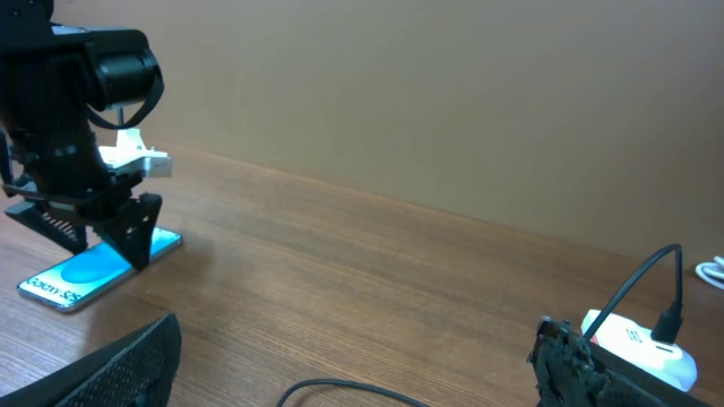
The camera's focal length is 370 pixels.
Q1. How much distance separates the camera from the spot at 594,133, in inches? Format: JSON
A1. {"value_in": 20.2}

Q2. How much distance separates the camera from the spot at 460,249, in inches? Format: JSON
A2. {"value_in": 20.3}

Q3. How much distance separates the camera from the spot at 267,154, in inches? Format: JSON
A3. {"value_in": 27.8}

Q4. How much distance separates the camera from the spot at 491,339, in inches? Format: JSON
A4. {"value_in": 14.2}

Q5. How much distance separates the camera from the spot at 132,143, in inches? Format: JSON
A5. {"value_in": 15.5}

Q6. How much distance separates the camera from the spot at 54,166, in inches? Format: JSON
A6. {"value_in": 11.7}

